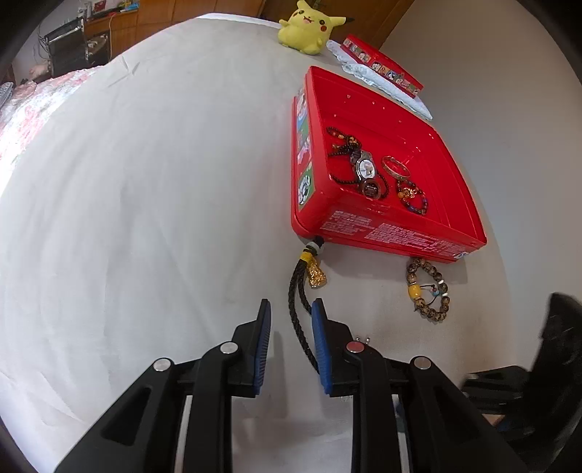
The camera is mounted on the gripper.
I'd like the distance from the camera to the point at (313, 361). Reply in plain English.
The distance between the lens and the point at (313, 361) is 14.9 centimeters.

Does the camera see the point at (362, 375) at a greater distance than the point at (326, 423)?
no

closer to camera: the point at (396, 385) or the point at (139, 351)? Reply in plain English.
Of the point at (396, 385) and the point at (139, 351), the shallower in depth is the point at (396, 385).

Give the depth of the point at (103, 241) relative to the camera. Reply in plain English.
Along the camera's viewing axis, the point at (103, 241) is 12.6 centimeters out.

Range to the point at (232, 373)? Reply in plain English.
Measured from the camera, the point at (232, 373) is 6.7 centimeters away.

